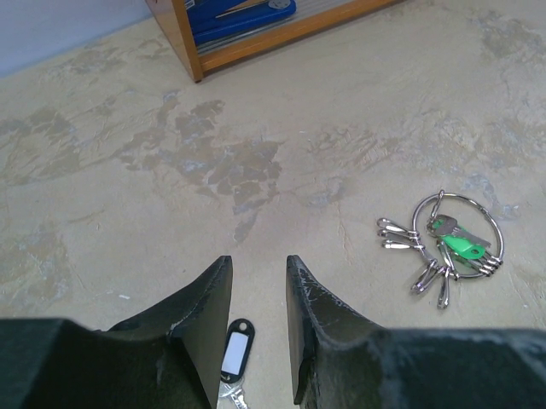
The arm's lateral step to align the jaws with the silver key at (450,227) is 169 millimetres to the right.
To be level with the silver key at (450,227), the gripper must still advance 110 millimetres.
